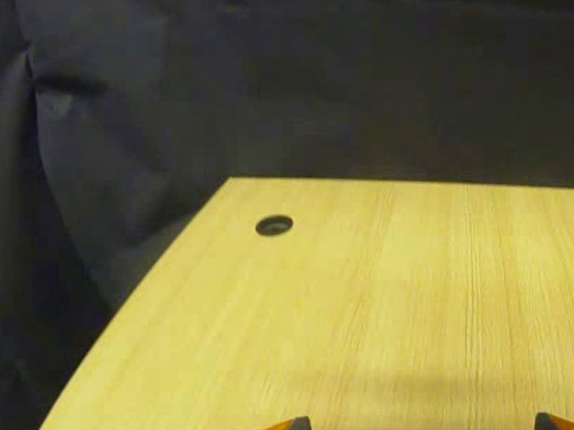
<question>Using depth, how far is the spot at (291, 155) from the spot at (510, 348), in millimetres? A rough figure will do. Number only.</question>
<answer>350</answer>
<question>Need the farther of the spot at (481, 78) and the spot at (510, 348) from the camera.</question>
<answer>spot at (481, 78)</answer>
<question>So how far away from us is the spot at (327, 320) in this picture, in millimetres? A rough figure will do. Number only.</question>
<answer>311</answer>
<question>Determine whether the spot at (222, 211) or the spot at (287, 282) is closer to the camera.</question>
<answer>spot at (287, 282)</answer>
